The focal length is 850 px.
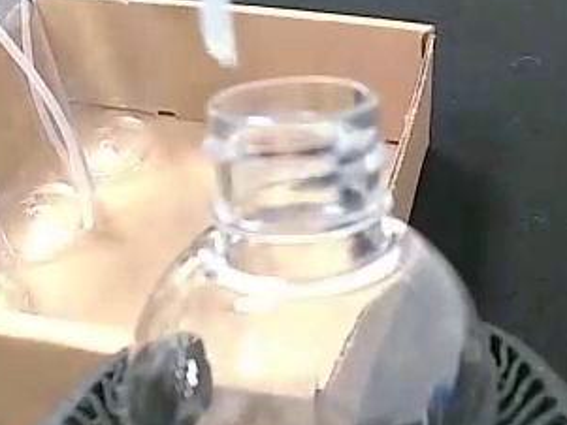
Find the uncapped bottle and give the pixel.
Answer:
(298, 204)

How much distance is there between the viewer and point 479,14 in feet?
1.49

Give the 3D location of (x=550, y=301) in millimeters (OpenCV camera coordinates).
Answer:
(98, 33, 308)

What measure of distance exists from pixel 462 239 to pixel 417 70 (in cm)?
7.4

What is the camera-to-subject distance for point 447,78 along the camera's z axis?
1.367 ft

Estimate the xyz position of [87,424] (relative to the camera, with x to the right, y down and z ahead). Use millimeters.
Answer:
(-23, 25, 106)

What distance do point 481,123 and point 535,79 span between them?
4.5cm

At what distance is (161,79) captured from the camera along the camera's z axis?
1.292 feet

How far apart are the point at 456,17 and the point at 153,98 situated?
17.1 centimetres

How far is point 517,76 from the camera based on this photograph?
413 mm

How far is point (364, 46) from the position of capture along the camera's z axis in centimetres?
35.5

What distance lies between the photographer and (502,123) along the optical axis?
15.22 inches

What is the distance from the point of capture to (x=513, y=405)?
105 mm

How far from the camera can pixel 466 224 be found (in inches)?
13.46
